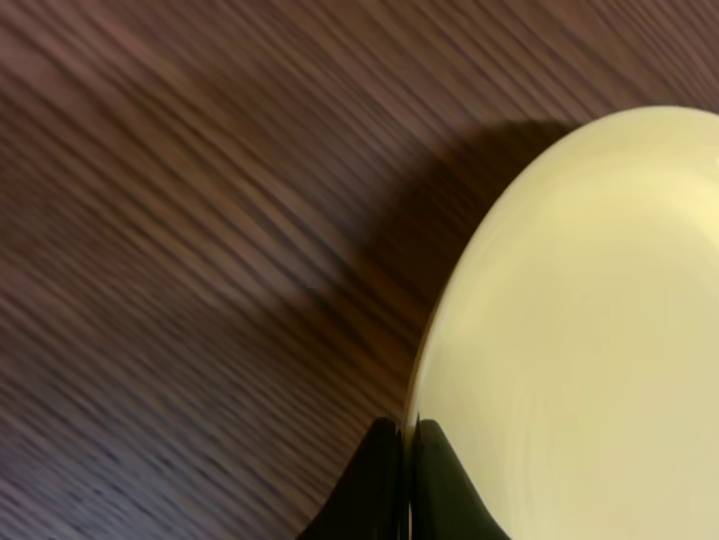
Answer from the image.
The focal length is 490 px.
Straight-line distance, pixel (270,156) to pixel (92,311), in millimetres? Estimated: 67 mm.
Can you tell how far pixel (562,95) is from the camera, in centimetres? Roughly 17.0 cm from the viewpoint.
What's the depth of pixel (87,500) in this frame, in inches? Somewhere near 5.6 in.
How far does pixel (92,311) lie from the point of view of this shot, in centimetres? The depth is 14.3 cm.
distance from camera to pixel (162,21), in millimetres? About 148 mm.
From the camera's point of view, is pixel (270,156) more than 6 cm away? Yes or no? Yes.
